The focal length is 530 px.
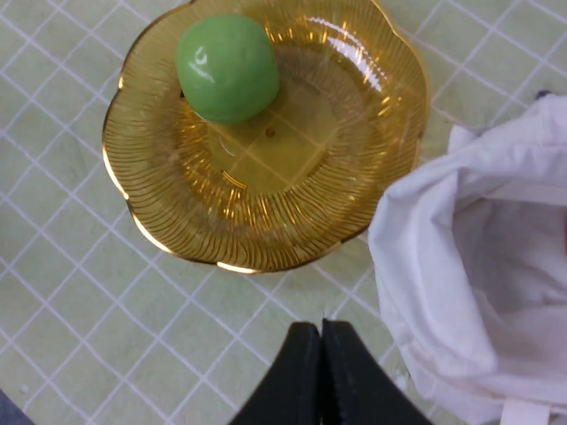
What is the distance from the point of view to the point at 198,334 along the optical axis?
394 millimetres

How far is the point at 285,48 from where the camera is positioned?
438mm

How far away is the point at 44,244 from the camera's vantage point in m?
0.426

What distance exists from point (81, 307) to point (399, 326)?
0.239 meters

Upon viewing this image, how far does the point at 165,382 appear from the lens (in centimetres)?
39.0

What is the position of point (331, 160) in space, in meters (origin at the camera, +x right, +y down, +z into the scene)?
(0.037, -0.041, 0.415)

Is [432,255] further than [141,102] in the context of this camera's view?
No

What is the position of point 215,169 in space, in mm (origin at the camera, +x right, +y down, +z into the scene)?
(-53, -34, 422)

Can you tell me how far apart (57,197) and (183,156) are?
4.27 inches

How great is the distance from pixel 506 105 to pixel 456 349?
0.696 feet

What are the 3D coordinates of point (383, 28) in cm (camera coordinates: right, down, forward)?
(7.8, -14.4, 41.8)

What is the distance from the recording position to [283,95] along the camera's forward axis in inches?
17.10

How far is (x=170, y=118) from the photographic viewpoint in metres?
0.429

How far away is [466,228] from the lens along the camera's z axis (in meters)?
0.368

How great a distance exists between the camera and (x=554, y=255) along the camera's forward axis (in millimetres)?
372

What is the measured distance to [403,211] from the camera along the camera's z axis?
1.045 ft

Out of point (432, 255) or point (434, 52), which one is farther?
point (434, 52)

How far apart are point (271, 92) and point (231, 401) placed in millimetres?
226

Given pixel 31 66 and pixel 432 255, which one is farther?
pixel 31 66

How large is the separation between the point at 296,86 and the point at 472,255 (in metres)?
0.191

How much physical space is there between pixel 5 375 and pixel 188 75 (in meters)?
0.262
